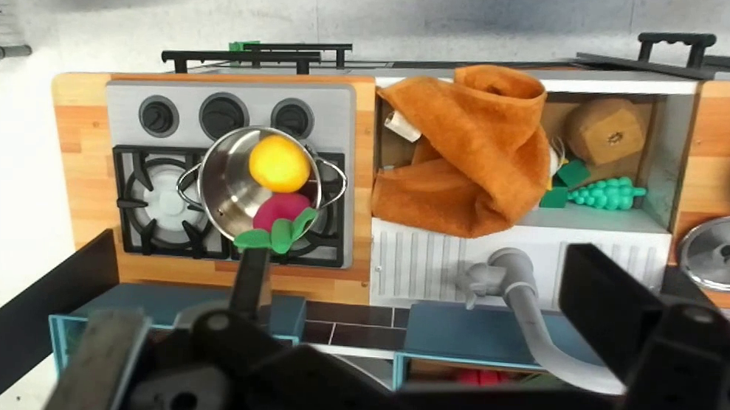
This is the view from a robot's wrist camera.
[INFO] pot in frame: true
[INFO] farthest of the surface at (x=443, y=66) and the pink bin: can't see any pink bin
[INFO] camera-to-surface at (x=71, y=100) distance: 63.9 cm
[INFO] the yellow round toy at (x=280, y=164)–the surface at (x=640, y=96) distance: 40.3 cm
